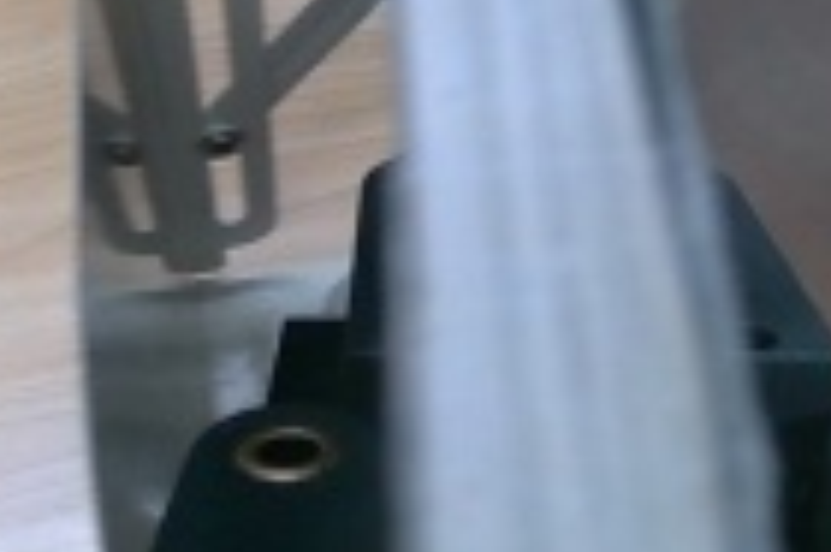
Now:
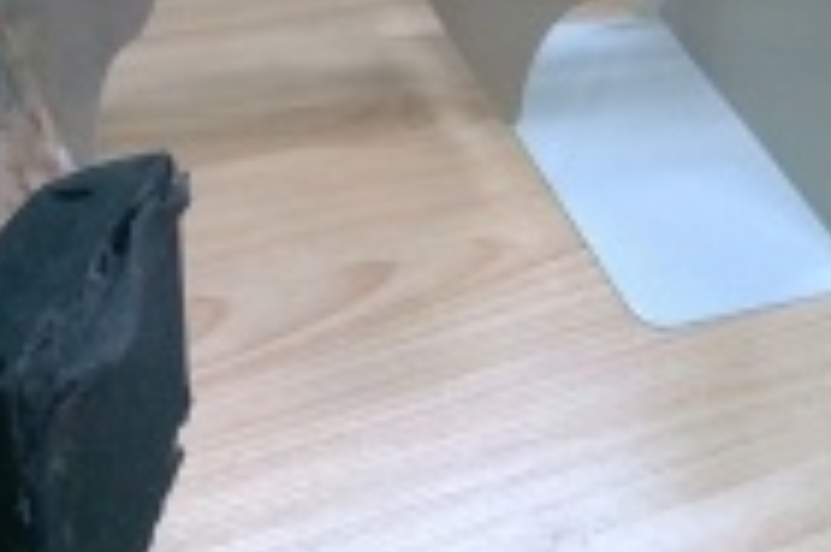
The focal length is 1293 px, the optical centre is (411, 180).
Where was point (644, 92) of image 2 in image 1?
out of view
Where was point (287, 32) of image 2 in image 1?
out of view
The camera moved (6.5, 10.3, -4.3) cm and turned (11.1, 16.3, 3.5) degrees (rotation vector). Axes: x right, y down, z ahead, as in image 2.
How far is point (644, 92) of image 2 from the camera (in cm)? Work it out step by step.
Match in image 1: out of view, so can't triangulate
Depth by eye ≈ 44.2 cm
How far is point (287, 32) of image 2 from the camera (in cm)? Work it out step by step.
Match in image 1: out of view, so can't triangulate
Depth by eye ≈ 42.5 cm
